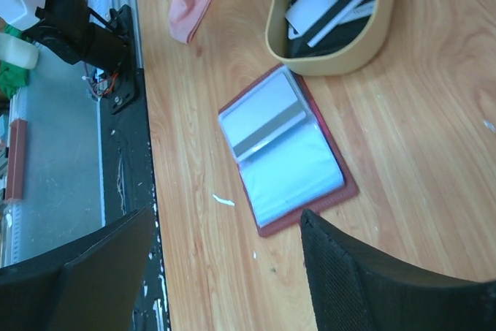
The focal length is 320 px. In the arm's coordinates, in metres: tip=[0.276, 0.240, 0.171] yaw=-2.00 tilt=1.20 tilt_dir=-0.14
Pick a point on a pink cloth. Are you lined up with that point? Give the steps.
Pink cloth: at (182, 25)
Spot straight below the gripper: (333, 231)
Offset right in the image ≈ -0.191 m
Offset up in the image ≈ 0.292 m
Image right, in the arm's axes = (cos(yaw), sin(yaw)) = (cos(-2.00), sin(-2.00)) = (-0.416, -0.909)
Image up, in the arm's axes = (-sin(yaw), cos(yaw)) = (0.909, -0.416)
Move = offset right × image right + offset up × image up = -0.191 × (-0.416, -0.909) + 0.292 × (0.909, -0.416) = (0.345, 0.052) m
Goal = tip + move = (0.276, 0.240) + (0.345, 0.052) = (0.621, 0.292) m
Distance to move = √(0.345² + 0.052²) = 0.349 m
Lined up (within 0.02 m)? 0.349 ≥ 0.02, so no
